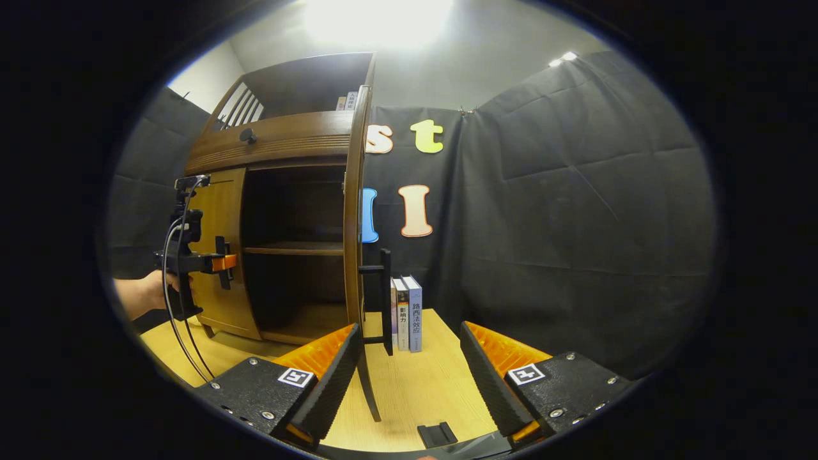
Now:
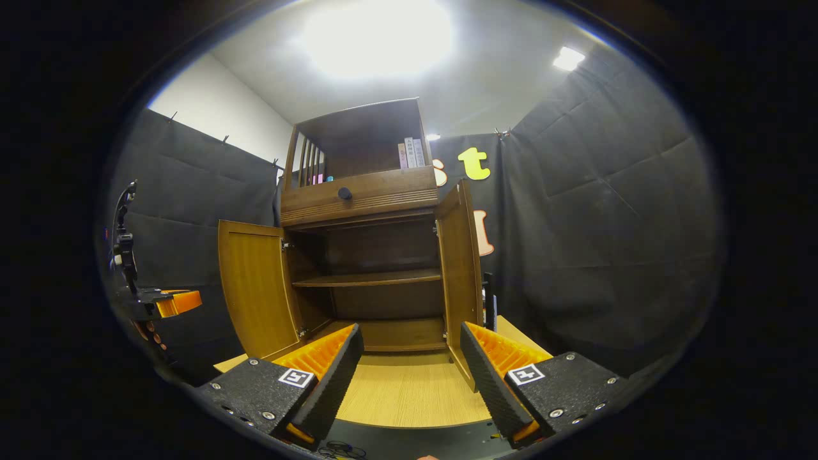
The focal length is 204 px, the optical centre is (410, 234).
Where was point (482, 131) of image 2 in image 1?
[444, 107]
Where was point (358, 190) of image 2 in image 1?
[265, 133]
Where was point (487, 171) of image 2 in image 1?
[439, 145]
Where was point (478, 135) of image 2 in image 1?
[439, 110]
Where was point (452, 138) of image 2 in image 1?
[409, 108]
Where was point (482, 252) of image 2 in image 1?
[415, 231]
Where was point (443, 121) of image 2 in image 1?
[406, 92]
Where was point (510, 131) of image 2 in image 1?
[476, 109]
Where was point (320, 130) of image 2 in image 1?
[263, 80]
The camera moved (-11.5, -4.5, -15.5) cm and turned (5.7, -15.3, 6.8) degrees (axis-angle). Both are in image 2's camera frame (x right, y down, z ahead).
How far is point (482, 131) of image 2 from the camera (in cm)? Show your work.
Match in image 1: (444, 107)
Lens distortion: too large to triangulate
Depth ≈ 138.9 cm
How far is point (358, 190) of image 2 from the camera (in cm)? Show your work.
Match in image 1: (265, 133)
Lens distortion: too large to triangulate
Depth ≈ 61.0 cm
